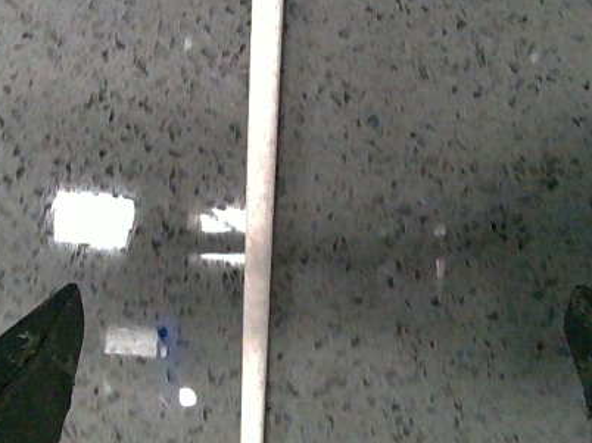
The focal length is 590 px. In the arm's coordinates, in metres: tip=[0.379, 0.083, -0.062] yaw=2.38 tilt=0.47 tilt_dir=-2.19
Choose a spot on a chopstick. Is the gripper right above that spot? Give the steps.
Chopstick: at (264, 147)
Where the gripper would land: (308, 254)
Offset right in the image ≈ -0.011 m
Offset up in the image ≈ 0.025 m
Image right, in the arm's axes = (cos(yaw), sin(yaw)) = (cos(2.38), sin(2.38)) = (-0.724, 0.690)
Image up, in the arm's axes = (-sin(yaw), cos(yaw)) = (-0.690, -0.724)
Move = offset right · image right + offset up · image up = -0.011 · (-0.724, 0.690) + 0.025 · (-0.690, -0.724) = (-0.009, -0.026) m
Target = tip + move = (0.379, 0.083) + (-0.009, -0.026) = (0.370, 0.057) m
Distance to move = √((-0.009)² + (-0.026)²) = 0.028 m
Lined up (within 0.02 m)? 0.028 ≥ 0.02, so no
